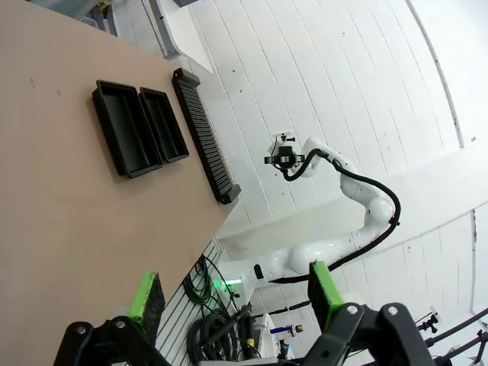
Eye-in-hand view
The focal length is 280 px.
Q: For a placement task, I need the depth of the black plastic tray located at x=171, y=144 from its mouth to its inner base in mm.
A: 26
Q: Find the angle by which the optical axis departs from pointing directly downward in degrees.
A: 78
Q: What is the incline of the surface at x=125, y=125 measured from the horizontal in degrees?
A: 0
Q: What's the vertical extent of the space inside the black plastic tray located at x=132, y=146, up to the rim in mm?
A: 25
